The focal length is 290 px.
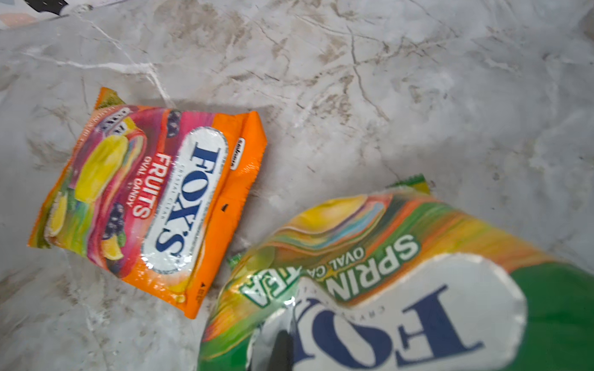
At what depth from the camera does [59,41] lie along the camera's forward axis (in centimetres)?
35.3

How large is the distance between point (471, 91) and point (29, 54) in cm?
49.9

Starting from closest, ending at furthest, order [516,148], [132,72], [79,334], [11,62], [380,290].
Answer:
1. [380,290]
2. [516,148]
3. [79,334]
4. [132,72]
5. [11,62]

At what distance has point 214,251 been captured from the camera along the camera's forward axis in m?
0.182

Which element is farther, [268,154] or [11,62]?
[11,62]

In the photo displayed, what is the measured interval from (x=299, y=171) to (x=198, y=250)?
3.38 inches

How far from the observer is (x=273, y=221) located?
202 millimetres

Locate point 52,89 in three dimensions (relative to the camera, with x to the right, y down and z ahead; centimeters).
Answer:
(-27.7, -10.2, 31.9)

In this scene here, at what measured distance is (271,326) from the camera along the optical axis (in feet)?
0.312

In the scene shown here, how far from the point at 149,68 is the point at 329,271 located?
11.40 inches

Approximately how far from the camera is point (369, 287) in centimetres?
9.2

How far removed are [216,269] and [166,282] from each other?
3.3 centimetres

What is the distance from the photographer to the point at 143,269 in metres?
0.185

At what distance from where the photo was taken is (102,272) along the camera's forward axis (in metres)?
0.219

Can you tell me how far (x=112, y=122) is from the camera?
22.4 centimetres

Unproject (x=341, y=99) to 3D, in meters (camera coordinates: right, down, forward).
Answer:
(0.034, -0.063, 0.225)

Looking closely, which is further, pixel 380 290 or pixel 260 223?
pixel 260 223

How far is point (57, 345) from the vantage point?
8.09 inches

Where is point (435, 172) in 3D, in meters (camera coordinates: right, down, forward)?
(0.090, -0.008, 0.188)

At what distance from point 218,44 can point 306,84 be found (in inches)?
4.33

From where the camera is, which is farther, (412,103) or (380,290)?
(412,103)

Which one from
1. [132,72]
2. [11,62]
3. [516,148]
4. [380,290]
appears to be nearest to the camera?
[380,290]

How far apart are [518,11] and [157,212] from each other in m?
0.300
